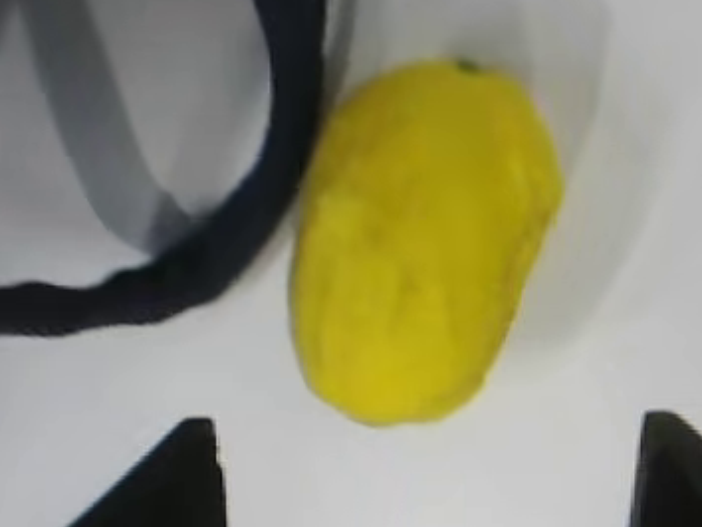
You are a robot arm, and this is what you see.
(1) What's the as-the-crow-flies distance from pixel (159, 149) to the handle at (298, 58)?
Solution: The straight-line distance between pixel (159, 149) and the handle at (298, 58) is 0.044 m.
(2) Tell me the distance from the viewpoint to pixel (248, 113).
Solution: Pixel (248, 113) is at a depth of 0.246 m.
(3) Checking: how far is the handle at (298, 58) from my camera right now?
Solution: The estimated depth of the handle at (298, 58) from the camera is 0.236 m.
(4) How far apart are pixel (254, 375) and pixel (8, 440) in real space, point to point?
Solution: The Euclidean distance from pixel (254, 375) to pixel (8, 440) measures 0.082 m.
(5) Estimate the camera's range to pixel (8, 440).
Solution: The depth of pixel (8, 440) is 0.288 m.
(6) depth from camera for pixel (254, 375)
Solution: The camera is separated from pixel (254, 375) by 0.257 m.
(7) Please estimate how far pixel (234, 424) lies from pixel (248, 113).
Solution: Pixel (248, 113) lies at a distance from pixel (234, 424) of about 0.082 m.
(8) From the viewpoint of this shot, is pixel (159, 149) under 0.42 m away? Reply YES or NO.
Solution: YES
